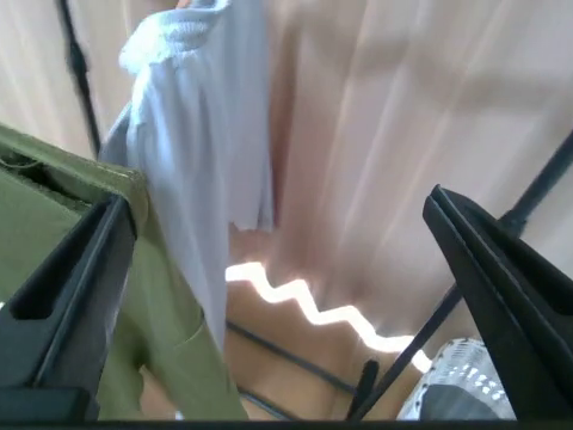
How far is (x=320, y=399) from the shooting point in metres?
1.035

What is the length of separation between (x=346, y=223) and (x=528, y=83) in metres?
0.490

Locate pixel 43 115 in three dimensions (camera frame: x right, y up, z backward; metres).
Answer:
(-0.711, 0.292, -1.094)

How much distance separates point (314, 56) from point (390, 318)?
0.834m

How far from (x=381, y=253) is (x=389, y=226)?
0.359 ft

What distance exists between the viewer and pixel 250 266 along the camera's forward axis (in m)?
1.282

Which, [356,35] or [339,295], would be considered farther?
[339,295]

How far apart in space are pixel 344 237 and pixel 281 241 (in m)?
0.199

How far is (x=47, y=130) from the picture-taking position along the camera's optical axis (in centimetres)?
114.7

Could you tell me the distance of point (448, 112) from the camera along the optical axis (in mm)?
725

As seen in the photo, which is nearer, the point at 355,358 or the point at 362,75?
the point at 362,75

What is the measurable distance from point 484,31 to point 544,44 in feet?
0.284

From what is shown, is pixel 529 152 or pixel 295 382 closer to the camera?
pixel 529 152

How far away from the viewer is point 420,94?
28.23 inches

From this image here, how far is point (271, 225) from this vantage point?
110.2 cm

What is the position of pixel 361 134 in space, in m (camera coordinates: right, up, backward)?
(0.152, 0.164, -0.815)

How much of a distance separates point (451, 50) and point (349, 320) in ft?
2.636

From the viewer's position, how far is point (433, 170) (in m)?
0.819

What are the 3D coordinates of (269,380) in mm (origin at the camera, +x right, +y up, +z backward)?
(-48, -450, -1056)

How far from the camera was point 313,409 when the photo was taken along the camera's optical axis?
1.019m

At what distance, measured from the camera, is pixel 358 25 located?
2.183ft
